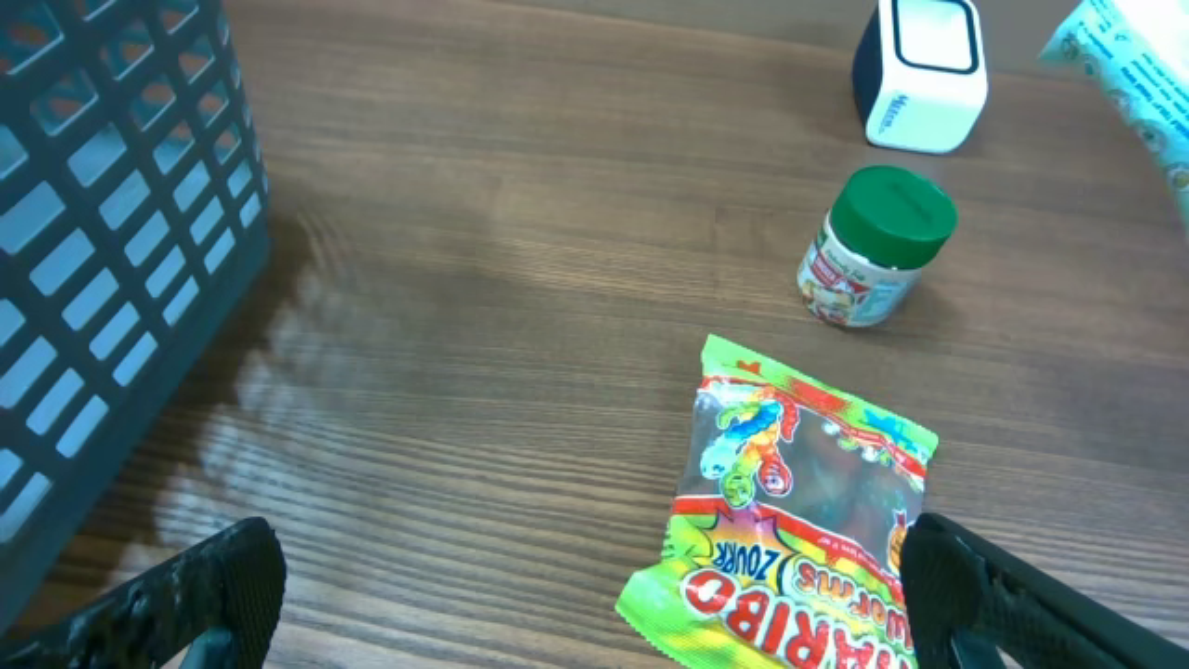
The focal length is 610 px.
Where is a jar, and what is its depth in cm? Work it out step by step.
Location: (888, 223)
Edges: (818, 317), (922, 176)
Apparent size = sqrt((922 - 818)^2 + (317 - 176)^2) = 175 px
Physical size: about 10.3 cm
Depth = focal length * physical size / apparent size = 610 * 10.3 / 175 = 35.9 cm
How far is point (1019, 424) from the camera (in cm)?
36.5
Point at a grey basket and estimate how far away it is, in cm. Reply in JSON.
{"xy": [134, 183], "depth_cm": 25.4}
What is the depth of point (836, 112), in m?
0.552
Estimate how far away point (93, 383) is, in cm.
25.3
